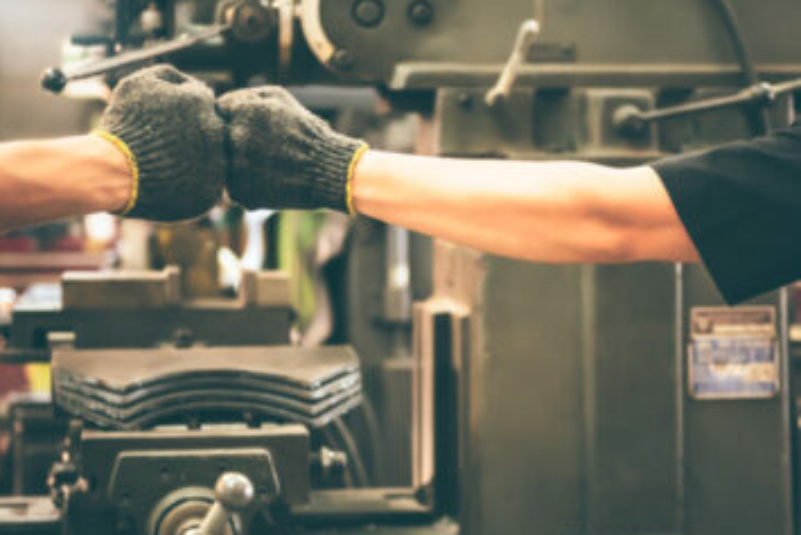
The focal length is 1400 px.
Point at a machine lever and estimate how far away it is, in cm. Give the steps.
Location: (127, 59)
Edge pixels: (41, 84), (229, 28)
Apparent size = √((229 − 41)² + (84 − 28)²) = 196 px
True size ≈ 17.9 cm
Depth = focal length × true size / apparent size = 1400 × 17.9 / 196 = 127.9 cm
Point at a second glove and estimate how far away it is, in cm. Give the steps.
Location: (168, 143)
Edge pixels: (147, 68), (188, 217)
Apparent size = √((188 − 147)² + (217 − 68)²) = 155 px
True size ≈ 11.8 cm
Depth = focal length × true size / apparent size = 1400 × 11.8 / 155 = 106.6 cm
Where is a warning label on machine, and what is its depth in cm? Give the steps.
Location: (734, 353)
Edge pixels: (732, 308), (734, 398)
Apparent size = √((734 − 732)² + (398 − 308)²) = 90 px
True size ≈ 8.9 cm
Depth = focal length × true size / apparent size = 1400 × 8.9 / 90 = 138.4 cm
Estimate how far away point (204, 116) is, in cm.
107.4
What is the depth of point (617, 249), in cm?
107.4
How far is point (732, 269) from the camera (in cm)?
106.2
